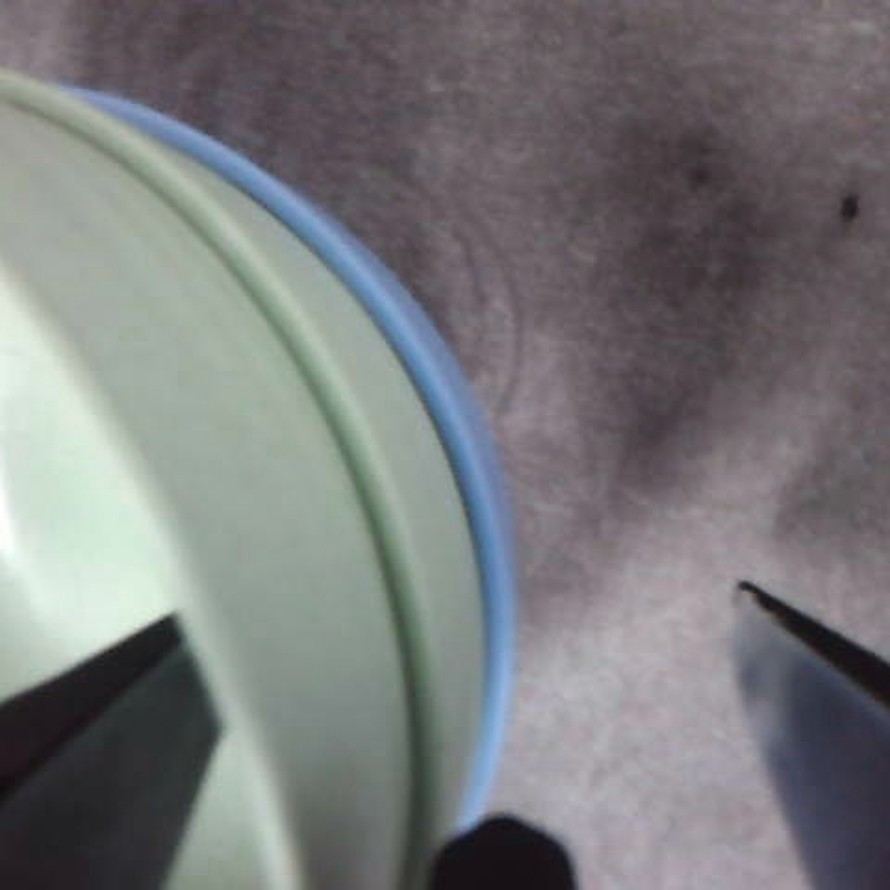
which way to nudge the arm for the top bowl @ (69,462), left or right left
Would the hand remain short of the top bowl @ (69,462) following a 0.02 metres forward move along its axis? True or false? True.
